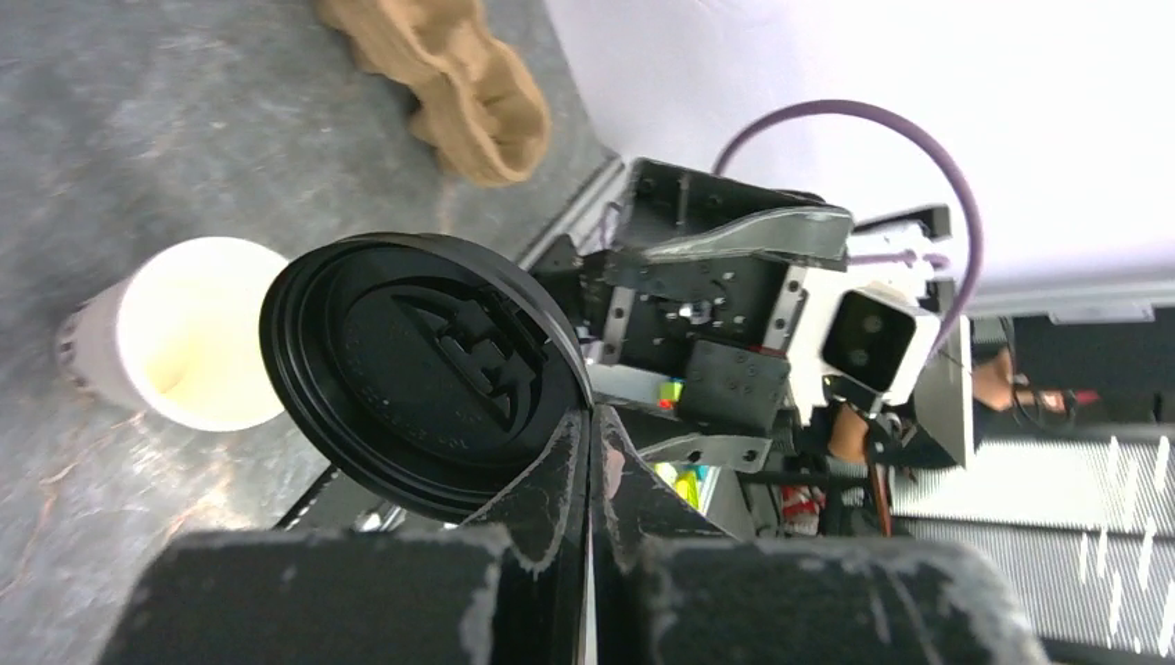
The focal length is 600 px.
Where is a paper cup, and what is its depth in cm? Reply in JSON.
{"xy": [189, 319], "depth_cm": 29.9}
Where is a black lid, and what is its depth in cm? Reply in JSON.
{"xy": [421, 347], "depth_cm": 16.4}
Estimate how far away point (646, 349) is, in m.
0.316
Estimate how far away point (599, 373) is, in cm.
31.4
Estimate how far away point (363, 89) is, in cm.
48.0
